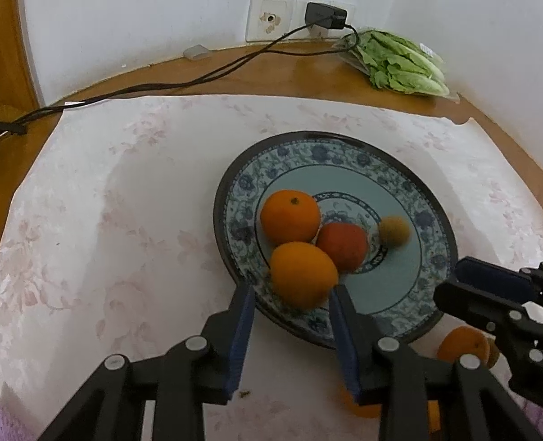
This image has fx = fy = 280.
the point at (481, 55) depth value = 0.395 meters
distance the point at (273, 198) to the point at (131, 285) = 0.098 meters
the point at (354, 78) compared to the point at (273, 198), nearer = the point at (273, 198)
